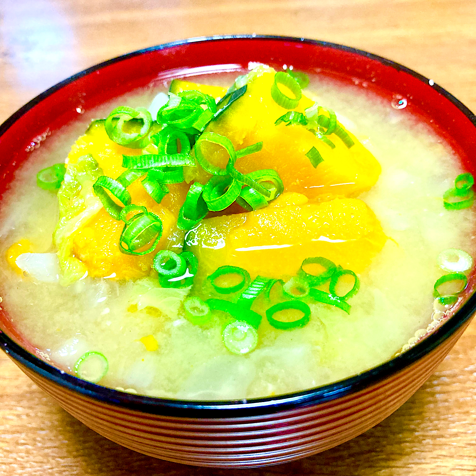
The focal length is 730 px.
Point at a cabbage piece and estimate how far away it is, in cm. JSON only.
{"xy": [76, 213], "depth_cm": 17.6}
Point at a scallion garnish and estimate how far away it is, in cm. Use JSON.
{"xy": [192, 208], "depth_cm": 16.9}
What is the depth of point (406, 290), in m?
0.17
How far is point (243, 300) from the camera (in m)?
0.16
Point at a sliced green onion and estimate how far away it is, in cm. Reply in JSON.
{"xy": [156, 161], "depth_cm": 17.0}
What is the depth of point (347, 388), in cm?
13.5
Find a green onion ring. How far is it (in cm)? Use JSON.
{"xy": [236, 311], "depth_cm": 16.0}
